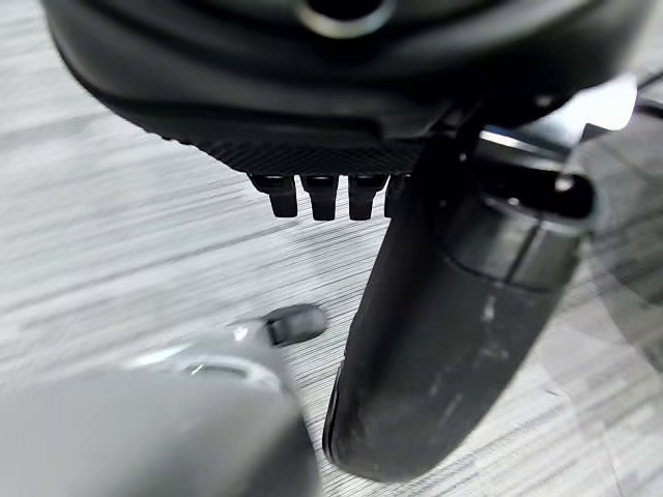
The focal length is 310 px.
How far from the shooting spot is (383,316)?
6.4 centimetres

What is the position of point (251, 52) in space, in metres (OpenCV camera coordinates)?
(-0.014, -0.030, 0.045)

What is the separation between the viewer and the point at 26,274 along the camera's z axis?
0.496 metres

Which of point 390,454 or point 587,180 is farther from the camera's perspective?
point 390,454

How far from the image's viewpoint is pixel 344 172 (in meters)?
0.085

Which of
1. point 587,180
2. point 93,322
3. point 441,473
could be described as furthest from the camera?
point 441,473

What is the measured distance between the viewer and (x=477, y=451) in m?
0.636

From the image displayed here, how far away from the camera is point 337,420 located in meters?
0.085

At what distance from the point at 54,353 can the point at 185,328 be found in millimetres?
196

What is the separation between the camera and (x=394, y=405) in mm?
68

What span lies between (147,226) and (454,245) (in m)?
0.609

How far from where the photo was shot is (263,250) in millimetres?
575

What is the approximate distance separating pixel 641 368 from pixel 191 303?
99.0 cm

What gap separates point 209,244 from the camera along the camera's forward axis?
0.551 m

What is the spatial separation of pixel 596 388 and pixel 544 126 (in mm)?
888

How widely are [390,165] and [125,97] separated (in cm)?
5.5

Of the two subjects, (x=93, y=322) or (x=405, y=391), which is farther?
(x=93, y=322)

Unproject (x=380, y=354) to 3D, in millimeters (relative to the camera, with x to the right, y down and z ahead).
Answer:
(7, 19, 65)

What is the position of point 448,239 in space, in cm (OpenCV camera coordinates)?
(1.6, -0.4, 5.0)

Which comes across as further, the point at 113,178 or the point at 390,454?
the point at 113,178

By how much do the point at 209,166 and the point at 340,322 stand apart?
37.5 cm

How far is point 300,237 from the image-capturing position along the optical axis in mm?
598

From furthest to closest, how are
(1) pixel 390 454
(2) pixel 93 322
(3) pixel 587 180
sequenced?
(2) pixel 93 322, (1) pixel 390 454, (3) pixel 587 180
